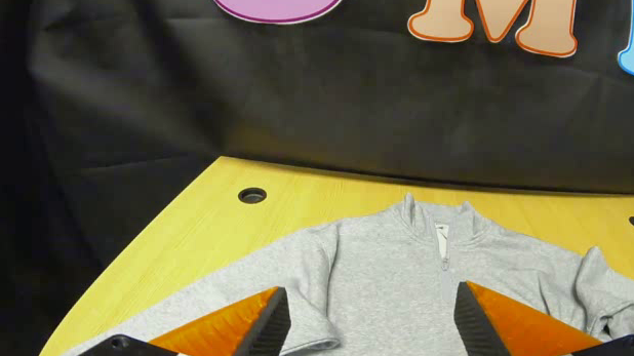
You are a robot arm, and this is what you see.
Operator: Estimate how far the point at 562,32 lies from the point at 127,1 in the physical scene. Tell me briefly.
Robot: Roughly 81.1 centimeters.
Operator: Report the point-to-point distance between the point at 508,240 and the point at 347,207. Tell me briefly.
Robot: I get 27.7 centimeters.
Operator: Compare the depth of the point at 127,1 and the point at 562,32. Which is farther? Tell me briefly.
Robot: The point at 127,1 sits farther back.
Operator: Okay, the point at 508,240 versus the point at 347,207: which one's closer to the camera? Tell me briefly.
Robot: That would be the point at 508,240.
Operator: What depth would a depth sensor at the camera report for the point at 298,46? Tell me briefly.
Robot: It's 51.3 centimeters away.
